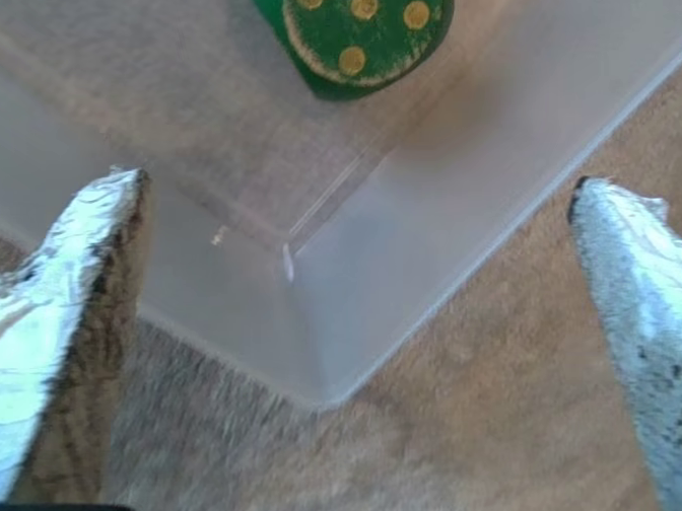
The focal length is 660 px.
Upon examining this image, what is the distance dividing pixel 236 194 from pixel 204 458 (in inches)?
5.52

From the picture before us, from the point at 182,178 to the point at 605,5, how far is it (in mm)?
166

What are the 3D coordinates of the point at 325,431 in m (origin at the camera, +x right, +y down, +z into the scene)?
(-0.009, 0.090, 0.336)

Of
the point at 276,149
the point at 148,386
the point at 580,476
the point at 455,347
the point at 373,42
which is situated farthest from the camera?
the point at 580,476

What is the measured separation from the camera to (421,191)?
0.24 meters

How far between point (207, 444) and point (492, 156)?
0.20 meters

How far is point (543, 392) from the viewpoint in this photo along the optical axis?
0.36 m

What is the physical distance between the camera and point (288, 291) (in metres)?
0.26

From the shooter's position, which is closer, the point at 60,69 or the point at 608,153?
the point at 60,69

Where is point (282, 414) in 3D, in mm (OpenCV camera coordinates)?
(-29, 78, 324)

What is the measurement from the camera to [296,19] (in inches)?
7.40

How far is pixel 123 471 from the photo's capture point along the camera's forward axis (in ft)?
1.03

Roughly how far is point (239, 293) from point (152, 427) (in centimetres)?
11.4

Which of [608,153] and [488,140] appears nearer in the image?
[488,140]

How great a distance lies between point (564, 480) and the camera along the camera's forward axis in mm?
402

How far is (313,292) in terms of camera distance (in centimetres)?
25.7

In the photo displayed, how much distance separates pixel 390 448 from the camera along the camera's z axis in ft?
1.16

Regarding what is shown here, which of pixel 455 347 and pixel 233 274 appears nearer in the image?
pixel 233 274

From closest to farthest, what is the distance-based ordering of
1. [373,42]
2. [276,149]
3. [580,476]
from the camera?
[373,42], [276,149], [580,476]

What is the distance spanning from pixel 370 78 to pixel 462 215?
0.172 feet

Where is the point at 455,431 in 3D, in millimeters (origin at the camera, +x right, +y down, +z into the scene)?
(61, 95, 360)

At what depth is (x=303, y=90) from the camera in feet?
0.84

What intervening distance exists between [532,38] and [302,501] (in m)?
0.26
